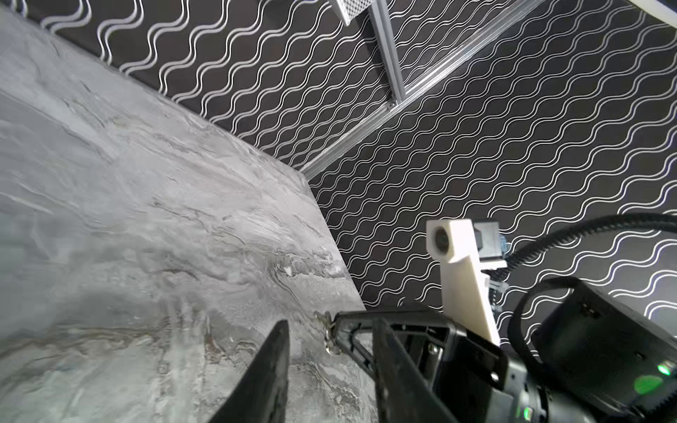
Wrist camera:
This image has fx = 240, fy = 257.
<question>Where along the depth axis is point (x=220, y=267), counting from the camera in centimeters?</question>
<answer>31.5</answer>
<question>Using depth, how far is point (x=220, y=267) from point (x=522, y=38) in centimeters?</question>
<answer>91.9</answer>
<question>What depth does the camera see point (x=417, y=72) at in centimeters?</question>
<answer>72.2</answer>
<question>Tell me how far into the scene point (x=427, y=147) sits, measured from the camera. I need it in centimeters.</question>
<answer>71.9</answer>
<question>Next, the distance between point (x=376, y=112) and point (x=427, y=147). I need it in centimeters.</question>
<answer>19.6</answer>
